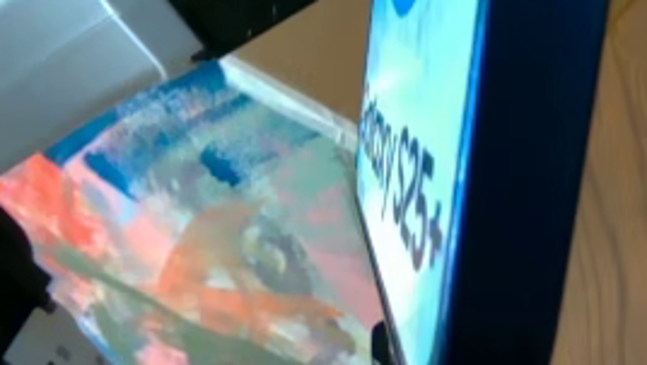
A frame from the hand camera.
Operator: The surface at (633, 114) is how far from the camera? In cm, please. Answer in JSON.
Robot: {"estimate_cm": 65.4}
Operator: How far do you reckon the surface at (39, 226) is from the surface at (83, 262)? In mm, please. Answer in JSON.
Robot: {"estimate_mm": 81}
